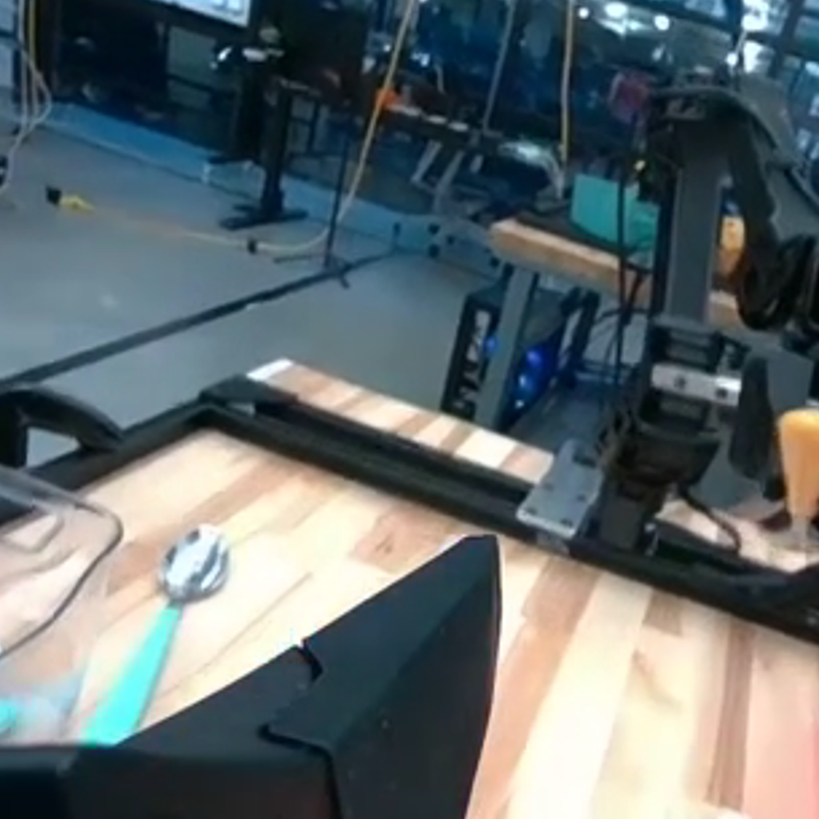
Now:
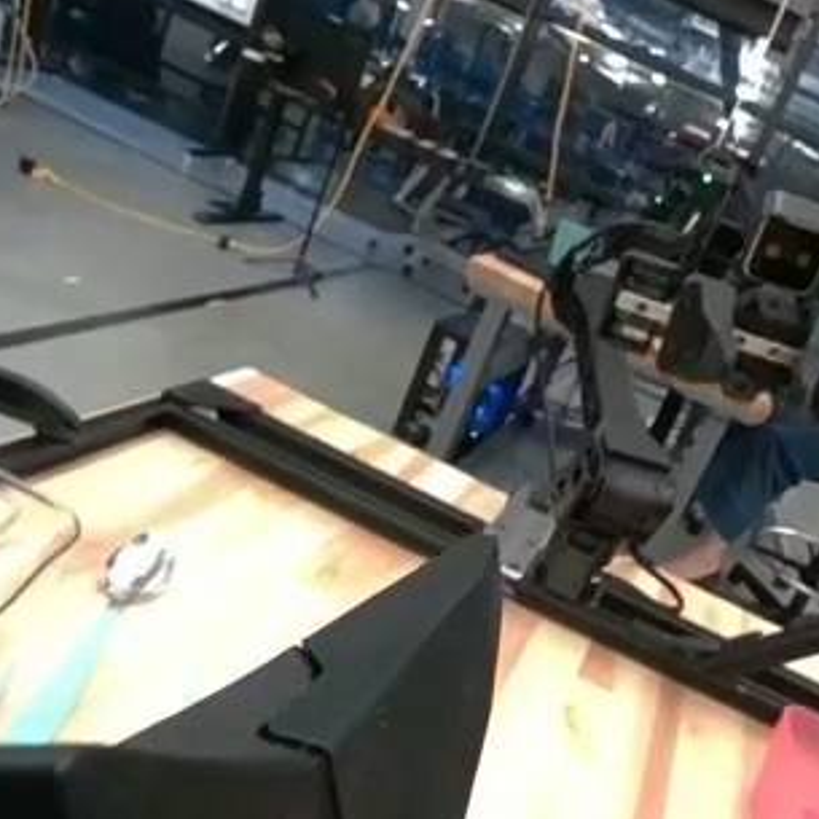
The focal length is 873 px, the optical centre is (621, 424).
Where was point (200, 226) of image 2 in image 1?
[227, 233]
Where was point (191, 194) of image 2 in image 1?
[216, 202]
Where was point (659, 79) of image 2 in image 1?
[662, 21]
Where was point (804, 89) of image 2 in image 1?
[812, 11]
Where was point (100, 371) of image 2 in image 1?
[150, 384]
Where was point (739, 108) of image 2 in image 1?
[747, 40]
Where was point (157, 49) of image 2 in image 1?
[162, 64]
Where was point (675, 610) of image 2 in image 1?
[733, 550]
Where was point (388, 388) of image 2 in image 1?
[429, 366]
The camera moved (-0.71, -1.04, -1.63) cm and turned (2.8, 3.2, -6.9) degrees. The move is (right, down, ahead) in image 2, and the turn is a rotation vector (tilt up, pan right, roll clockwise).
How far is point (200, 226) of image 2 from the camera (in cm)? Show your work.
In image 1: (227, 233)
Lens distortion: small
Without the rotation = (227, 233) rotated by (-2.8, -3.2, 6.9) degrees = (196, 223)
Parallax in x = 196 − 200 = -4 px, too small to triangulate
Depth by eye ≈ 410.5 cm
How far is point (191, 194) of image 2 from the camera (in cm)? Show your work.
In image 1: (216, 202)
Lens distortion: small
Without the rotation = (216, 202) rotated by (-2.8, -3.2, 6.9) degrees = (189, 191)
Parallax in y = 191 − 194 = -3 px, too small to triangulate
Depth by eye ≈ 451.3 cm
